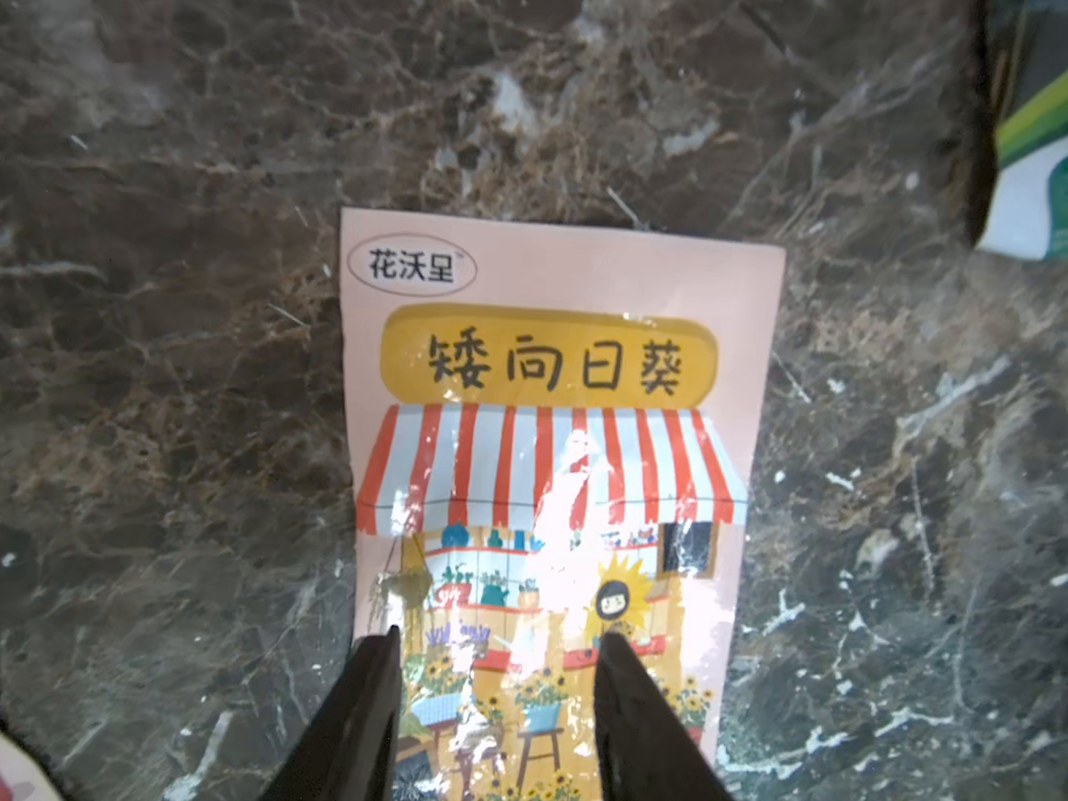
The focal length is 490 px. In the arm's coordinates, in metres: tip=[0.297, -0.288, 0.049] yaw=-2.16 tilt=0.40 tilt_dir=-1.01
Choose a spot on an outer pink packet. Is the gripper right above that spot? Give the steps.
Outer pink packet: pixel (554, 358)
Where the gripper would land: (469, 571)
Error right in the picture ≈ 0.021 m
Error up in the picture ≈ 0.053 m
Picture right, in the arm's axes = (cos(yaw), sin(yaw)) = (cos(-2.16), sin(-2.16)) = (-0.556, -0.831)
Picture up, in the arm's axes = (-sin(yaw), cos(yaw)) = (0.831, -0.556)
Move = error right × picture right + error up × picture up = 0.021 × (-0.556, -0.831) + 0.053 × (0.831, -0.556) = (0.032, -0.047) m
New position = tip + move = (0.297, -0.288) + (0.032, -0.047) = (0.329, -0.335) m
Distance to move = √(0.032² + (-0.047)²) = 0.057 m
Lined up (within 0.02 m)? 0.057 ≥ 0.02, so no
